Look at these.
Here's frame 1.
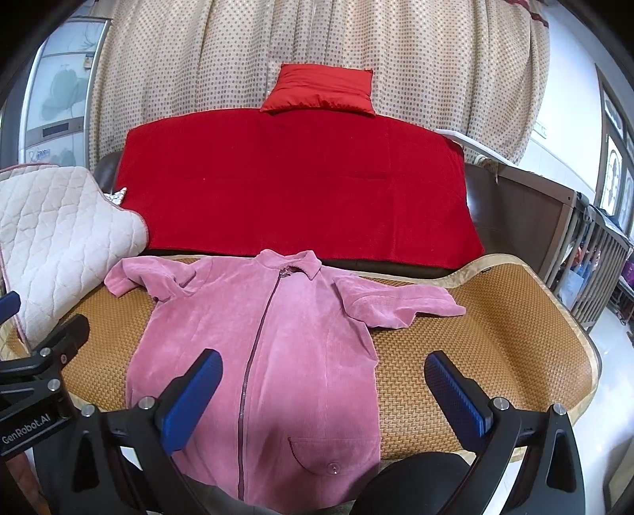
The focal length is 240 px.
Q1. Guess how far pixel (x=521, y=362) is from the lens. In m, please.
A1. Approximately 0.406 meters.

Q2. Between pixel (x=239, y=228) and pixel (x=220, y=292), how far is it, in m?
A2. Approximately 0.288 meters.

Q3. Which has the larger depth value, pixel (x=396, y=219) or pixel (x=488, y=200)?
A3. Pixel (x=488, y=200).

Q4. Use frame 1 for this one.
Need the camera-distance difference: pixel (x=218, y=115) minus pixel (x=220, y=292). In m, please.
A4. Approximately 0.224 meters.

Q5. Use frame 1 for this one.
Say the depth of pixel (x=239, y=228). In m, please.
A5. Approximately 0.733 meters.

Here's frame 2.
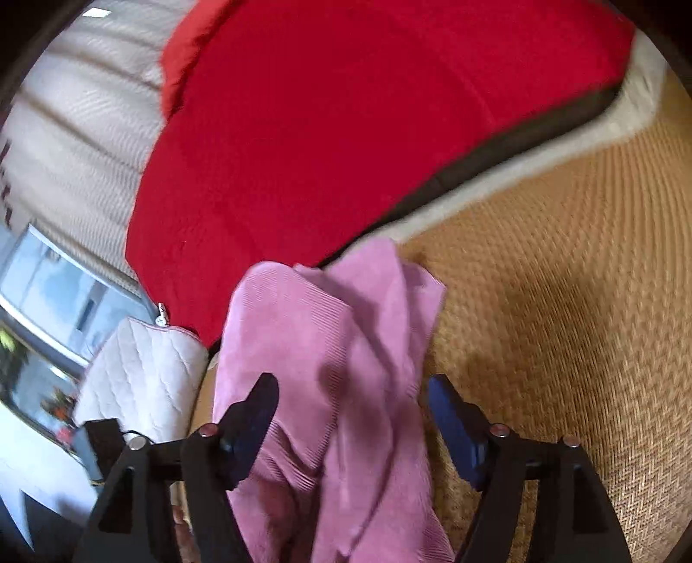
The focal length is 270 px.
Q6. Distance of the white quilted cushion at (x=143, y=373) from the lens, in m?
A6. Approximately 0.735 meters.

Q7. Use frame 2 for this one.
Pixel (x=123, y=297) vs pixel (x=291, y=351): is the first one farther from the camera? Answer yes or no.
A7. Yes.

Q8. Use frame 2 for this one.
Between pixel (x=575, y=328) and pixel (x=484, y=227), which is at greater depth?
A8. Pixel (x=484, y=227).

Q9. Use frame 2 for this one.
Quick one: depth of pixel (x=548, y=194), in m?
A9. Approximately 0.181 meters.

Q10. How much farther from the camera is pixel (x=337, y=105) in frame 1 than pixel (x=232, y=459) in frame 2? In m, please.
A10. 0.663 meters.

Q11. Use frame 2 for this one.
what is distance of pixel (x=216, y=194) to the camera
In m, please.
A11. Approximately 0.479 meters.

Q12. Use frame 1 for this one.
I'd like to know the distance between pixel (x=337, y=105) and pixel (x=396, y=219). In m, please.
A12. Approximately 0.482 meters.

